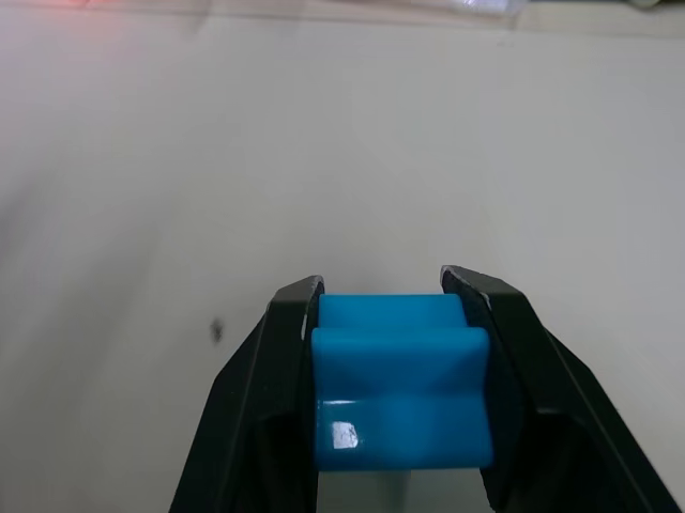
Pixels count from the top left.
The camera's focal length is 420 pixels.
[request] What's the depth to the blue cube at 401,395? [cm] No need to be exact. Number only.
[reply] 7
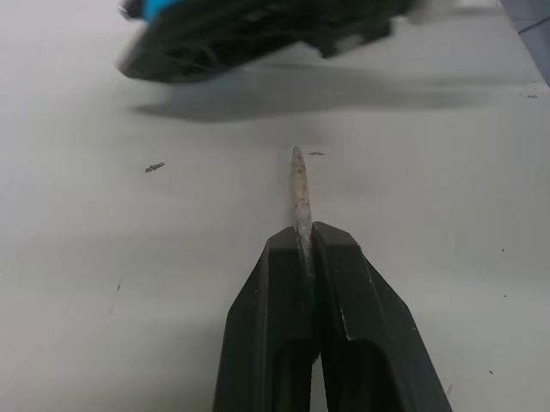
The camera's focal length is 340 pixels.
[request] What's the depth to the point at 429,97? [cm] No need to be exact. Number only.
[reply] 14
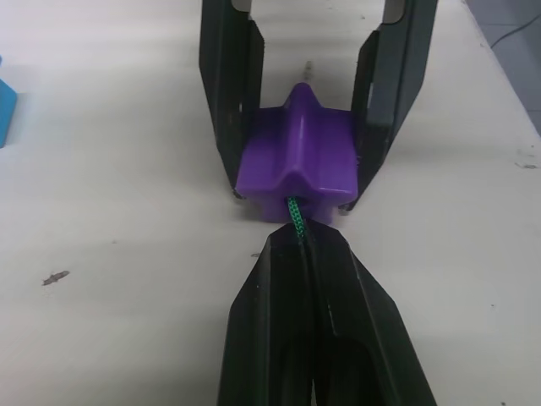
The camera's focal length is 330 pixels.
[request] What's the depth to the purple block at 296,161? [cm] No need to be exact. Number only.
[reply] 8
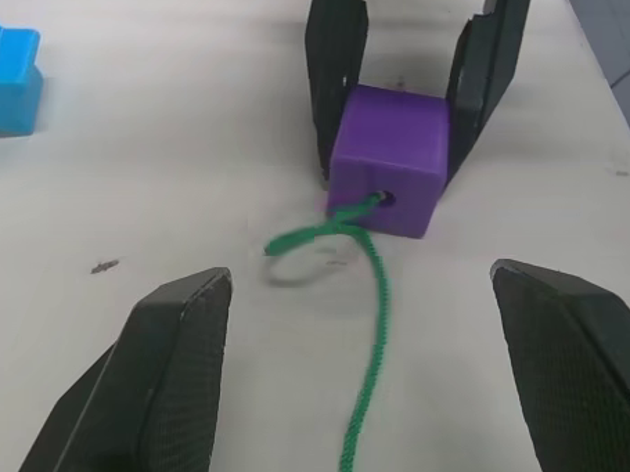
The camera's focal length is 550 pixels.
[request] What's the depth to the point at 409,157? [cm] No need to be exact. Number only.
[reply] 14
